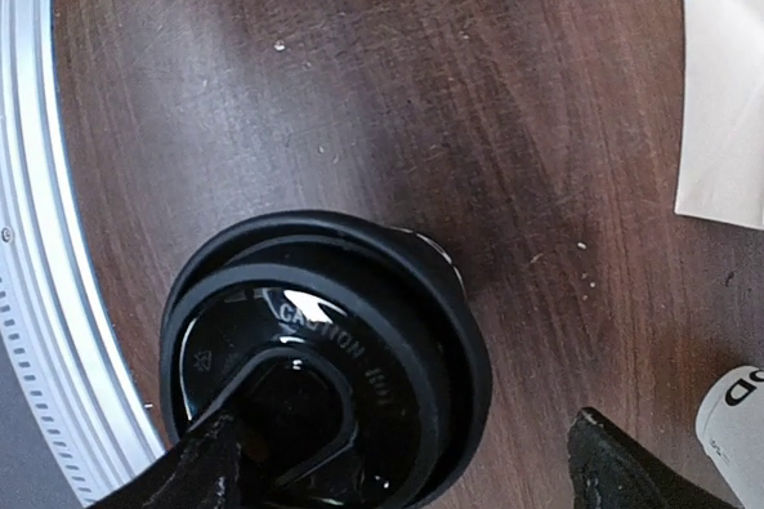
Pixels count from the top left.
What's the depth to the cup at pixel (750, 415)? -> Around 162mm.
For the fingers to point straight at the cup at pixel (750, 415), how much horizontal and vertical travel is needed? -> Adjust 186mm to the right and 80mm down.
